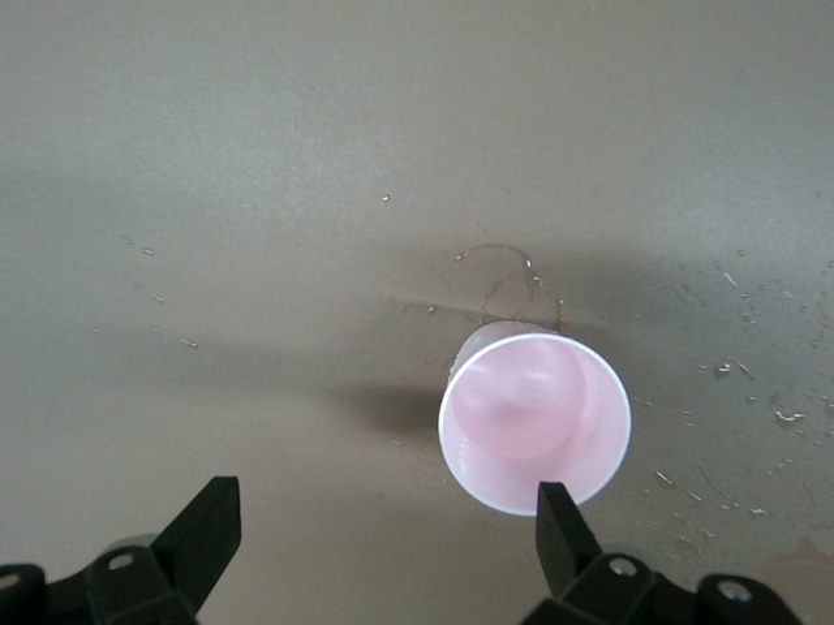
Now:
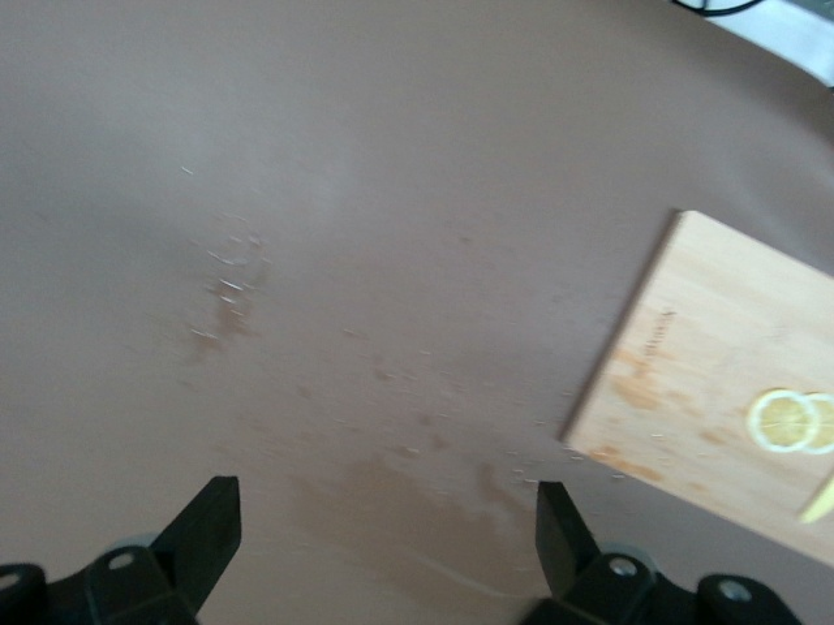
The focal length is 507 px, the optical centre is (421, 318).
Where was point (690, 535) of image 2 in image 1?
out of view
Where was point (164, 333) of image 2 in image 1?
[427, 458]
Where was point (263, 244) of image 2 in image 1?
[547, 274]
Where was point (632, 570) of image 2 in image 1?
on the gripper
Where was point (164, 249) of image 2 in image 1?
[391, 332]
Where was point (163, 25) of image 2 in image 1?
out of view
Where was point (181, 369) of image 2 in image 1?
[467, 501]
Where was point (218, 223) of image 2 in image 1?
[464, 264]
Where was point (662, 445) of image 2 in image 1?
out of view
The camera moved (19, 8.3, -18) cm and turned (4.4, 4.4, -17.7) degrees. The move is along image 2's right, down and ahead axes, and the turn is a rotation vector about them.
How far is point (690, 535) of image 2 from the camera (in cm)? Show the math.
In image 1: out of view, so can't triangulate
Estimated depth ≈ 48.9 cm
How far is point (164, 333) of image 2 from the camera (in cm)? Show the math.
In image 1: (427, 458)
Lens distortion: small
Corrected for the turn = (427, 458) rotated by (-4.4, -4.4, 17.7) degrees = (338, 490)
Shift in x = 338 − 164 = 174 px
Pixels from centre = 338 − 421 = -83 px
Depth = (focal length × move right − pixels from centre × move ahead) / shift = (507 × 19 − (-83) × (-18)) / 174 = (9633 − 1494) / 174 = 8139 / 174 = 46.8 cm
